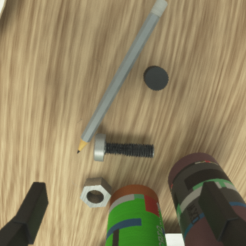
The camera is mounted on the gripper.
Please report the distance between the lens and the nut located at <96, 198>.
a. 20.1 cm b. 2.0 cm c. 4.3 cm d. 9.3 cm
a
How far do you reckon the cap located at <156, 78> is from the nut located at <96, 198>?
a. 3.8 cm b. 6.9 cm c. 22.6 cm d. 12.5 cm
d
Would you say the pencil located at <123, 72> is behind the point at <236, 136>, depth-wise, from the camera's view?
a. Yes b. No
b
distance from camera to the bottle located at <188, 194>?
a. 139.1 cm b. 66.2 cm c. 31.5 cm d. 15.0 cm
d
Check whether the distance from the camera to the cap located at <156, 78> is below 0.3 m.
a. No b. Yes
b
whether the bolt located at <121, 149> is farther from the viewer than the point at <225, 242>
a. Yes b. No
a
